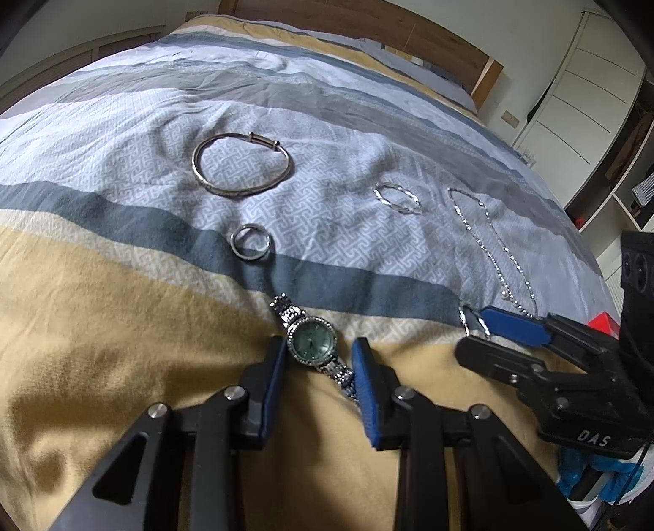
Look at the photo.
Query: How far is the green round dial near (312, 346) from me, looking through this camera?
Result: Roughly 10.4 centimetres.
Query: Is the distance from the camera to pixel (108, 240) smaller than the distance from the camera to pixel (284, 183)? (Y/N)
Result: Y.
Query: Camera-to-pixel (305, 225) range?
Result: Roughly 13.9 centimetres.
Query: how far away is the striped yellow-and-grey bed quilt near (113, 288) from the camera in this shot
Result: Roughly 7.4 centimetres.
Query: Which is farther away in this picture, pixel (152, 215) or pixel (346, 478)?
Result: Pixel (152, 215).
